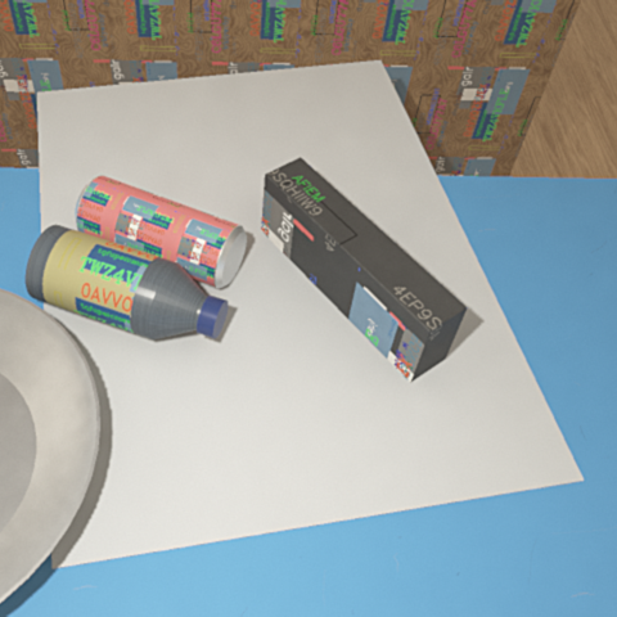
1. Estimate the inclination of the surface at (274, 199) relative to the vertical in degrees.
0
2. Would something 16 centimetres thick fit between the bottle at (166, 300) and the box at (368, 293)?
no
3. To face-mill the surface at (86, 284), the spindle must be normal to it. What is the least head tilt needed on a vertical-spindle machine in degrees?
47
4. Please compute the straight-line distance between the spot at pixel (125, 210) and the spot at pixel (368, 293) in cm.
20
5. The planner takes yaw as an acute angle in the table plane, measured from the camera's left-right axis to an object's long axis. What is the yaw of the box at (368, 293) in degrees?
51
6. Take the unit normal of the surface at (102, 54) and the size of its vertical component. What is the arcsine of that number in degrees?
0
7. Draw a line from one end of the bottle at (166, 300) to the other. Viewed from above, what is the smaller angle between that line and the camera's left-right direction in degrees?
18
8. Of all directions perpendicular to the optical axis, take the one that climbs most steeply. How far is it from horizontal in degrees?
38
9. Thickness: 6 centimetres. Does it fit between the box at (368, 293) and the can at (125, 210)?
no
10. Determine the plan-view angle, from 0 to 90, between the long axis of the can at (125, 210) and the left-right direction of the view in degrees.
22
